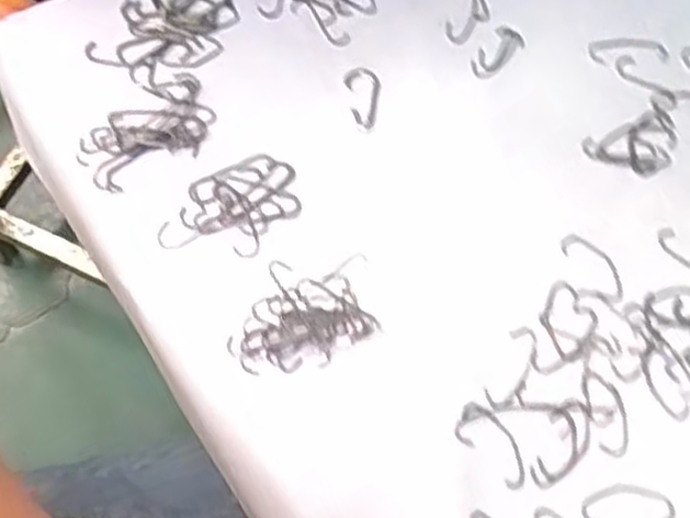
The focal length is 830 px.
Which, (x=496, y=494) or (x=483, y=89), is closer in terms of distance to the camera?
(x=496, y=494)

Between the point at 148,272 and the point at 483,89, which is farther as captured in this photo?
the point at 483,89

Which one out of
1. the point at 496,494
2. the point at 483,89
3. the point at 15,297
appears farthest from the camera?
the point at 15,297

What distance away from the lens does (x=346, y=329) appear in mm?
381

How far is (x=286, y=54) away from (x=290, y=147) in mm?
61

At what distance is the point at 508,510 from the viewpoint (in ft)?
1.154

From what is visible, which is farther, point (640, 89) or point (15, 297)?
point (15, 297)

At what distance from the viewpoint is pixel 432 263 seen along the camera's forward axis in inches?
15.61

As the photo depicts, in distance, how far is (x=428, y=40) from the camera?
45.3 cm

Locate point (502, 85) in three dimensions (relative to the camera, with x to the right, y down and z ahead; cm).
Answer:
(8.4, -9.2, 44.6)

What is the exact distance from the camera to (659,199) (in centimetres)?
42.2

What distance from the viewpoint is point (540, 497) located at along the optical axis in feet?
1.167

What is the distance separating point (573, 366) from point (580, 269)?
0.049 meters

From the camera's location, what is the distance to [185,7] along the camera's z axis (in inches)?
17.83

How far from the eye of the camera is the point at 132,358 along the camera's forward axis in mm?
1257

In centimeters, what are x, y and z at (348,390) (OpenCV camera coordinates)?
(0.1, 5.8, 37.0)

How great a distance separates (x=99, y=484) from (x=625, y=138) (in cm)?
32.2

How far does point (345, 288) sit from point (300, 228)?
0.038m

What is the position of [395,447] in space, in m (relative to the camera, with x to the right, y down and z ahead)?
(0.022, 0.081, 0.359)

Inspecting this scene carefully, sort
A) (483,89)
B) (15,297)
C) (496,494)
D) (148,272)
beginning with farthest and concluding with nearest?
(15,297) > (483,89) > (148,272) > (496,494)

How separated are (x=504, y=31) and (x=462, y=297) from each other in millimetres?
163

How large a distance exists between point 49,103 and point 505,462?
0.285 m

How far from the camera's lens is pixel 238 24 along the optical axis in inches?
17.97
